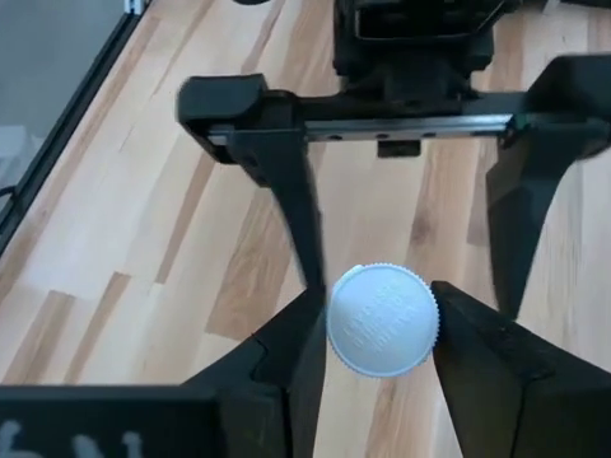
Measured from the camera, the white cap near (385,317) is 0.092 m away.
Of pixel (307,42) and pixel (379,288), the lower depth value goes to pixel (379,288).
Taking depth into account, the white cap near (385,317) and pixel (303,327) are 0.023 m apart.
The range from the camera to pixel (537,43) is 0.388 m.
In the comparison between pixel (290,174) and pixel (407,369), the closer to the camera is pixel (407,369).
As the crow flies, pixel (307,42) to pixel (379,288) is 0.380 m.
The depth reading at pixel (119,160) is 0.381 m.
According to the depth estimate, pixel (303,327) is 0.079 m from the camera.
